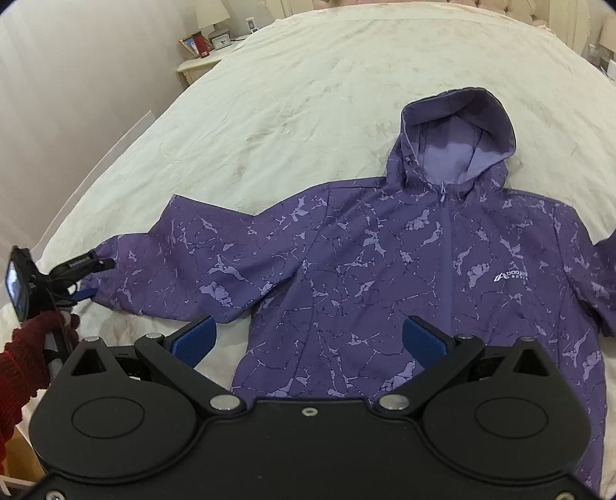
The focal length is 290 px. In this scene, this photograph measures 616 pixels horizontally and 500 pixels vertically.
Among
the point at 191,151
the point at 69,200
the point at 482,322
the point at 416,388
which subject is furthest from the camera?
the point at 69,200

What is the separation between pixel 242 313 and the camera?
0.978ft

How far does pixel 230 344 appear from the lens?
296 millimetres

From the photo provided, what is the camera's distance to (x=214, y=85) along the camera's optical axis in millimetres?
644

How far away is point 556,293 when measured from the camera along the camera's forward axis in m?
0.24

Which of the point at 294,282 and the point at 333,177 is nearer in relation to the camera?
the point at 294,282

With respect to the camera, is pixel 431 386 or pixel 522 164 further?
pixel 522 164

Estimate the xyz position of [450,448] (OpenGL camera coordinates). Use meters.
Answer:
(0.027, -0.037, -0.041)

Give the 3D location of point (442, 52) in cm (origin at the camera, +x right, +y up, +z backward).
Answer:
(38.6, 60.1, -61.9)

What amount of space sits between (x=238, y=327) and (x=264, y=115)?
16.57 inches

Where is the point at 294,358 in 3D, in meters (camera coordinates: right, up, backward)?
(-0.016, -0.100, -0.268)

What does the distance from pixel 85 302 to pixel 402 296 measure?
0.47 m

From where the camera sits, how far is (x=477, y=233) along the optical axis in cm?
31.0

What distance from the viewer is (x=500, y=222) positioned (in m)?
0.31

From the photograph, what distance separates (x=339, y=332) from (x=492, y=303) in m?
0.17

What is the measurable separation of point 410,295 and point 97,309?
439 millimetres

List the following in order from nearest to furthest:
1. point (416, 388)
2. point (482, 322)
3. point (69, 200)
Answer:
point (416, 388)
point (482, 322)
point (69, 200)

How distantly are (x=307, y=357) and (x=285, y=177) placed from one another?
264 mm

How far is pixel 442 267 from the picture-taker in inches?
11.77

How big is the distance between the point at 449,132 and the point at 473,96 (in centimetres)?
8.3

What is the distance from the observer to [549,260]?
26.1cm

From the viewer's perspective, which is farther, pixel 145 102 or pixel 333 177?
pixel 145 102

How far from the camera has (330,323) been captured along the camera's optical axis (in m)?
0.28
